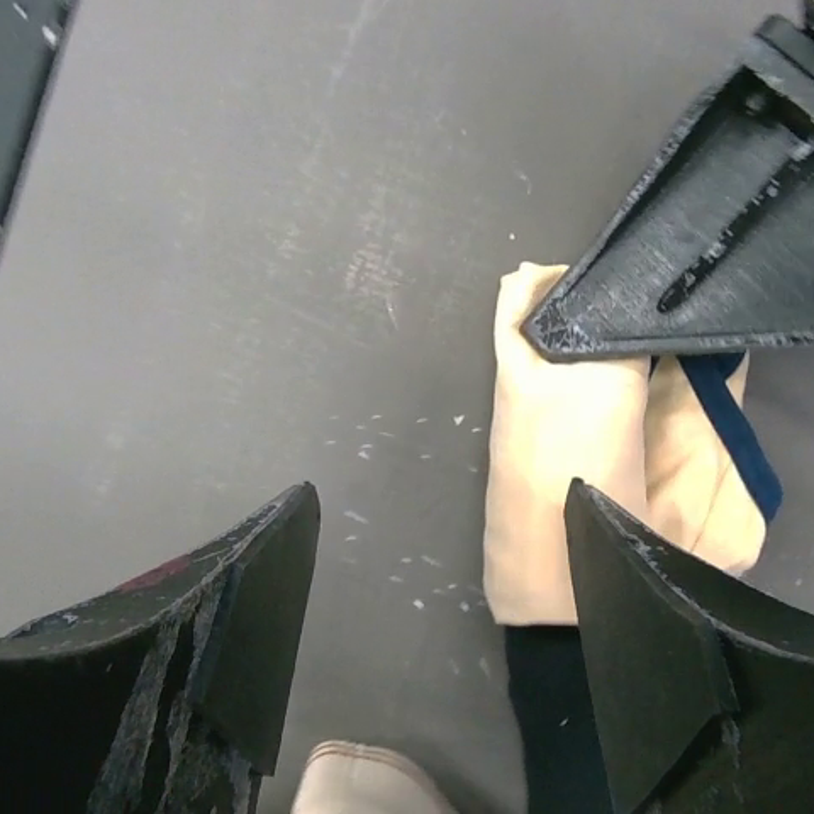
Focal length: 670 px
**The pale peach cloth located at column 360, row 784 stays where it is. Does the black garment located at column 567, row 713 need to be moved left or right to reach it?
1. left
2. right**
1

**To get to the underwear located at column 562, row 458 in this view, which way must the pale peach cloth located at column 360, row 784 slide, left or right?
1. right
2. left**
1

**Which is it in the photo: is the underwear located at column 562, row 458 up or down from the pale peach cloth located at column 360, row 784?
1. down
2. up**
2

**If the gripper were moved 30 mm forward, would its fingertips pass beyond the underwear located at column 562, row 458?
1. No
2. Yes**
2

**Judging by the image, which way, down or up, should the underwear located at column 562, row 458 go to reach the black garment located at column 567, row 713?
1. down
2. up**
1

